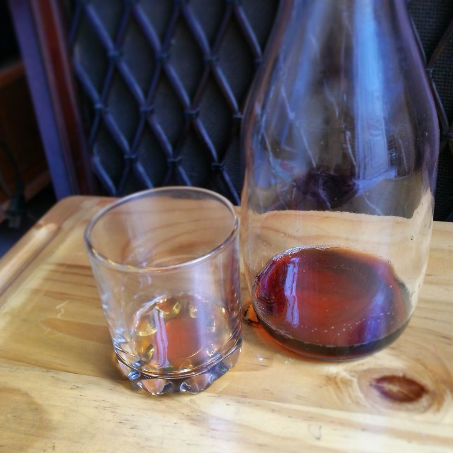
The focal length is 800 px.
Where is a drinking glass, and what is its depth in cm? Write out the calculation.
Position in the image: (170, 286)
Endpoints: (157, 190), (184, 391)
Span in the image = √((184 - 157)² + (391 - 190)²) = 203 px
True span ≈ 10.9 cm
Depth = focal length × true span / span in the image = 800 × 10.9 / 203 = 43.0 cm
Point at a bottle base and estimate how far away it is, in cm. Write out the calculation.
Position in the image: (333, 349)
Endpoints: (265, 330), (394, 340)
Span in the image = √((394 - 265)² + (340 - 330)²) = 129 px
True span ≈ 6.8 cm
Depth = focal length × true span / span in the image = 800 × 6.8 / 129 = 42.2 cm
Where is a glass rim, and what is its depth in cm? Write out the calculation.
Position in the image: (162, 268)
Endpoints: (84, 243), (238, 220)
Span in the image = √((238 - 84)² + (243 - 220)²) = 156 px
True span ≈ 7.9 cm
Depth = focal length × true span / span in the image = 800 × 7.9 / 156 = 40.5 cm
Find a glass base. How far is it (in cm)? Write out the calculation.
Position in the image: (181, 380)
Endpoints: (131, 383), (237, 361)
Span in the image = √((237 - 131)² + (383 - 361)²) = 108 px
True span ≈ 5.5 cm
Depth = focal length × true span / span in the image = 800 × 5.5 / 108 = 40.7 cm
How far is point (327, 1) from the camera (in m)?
0.394
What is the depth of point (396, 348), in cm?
42.6
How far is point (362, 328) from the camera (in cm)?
41.3
